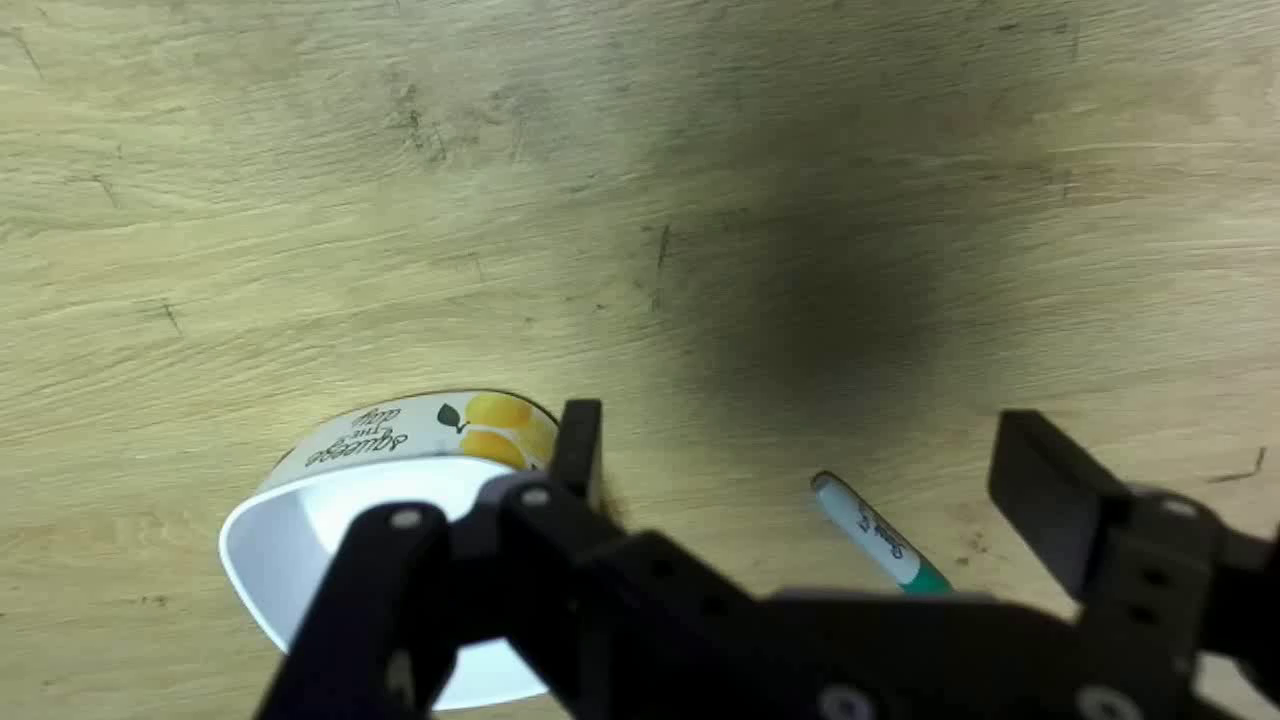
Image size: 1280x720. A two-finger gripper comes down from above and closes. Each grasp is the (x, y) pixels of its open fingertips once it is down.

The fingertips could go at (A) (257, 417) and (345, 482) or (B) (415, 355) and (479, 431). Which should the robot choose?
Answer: A

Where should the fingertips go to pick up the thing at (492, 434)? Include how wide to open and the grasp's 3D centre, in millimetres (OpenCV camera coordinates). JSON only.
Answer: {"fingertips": [[278, 404], [370, 477]], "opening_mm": 55, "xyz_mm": [-150, 38, 346]}

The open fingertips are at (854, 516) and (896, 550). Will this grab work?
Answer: No

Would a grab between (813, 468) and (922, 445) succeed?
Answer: No

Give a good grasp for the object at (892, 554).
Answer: [[847, 550], [904, 516]]

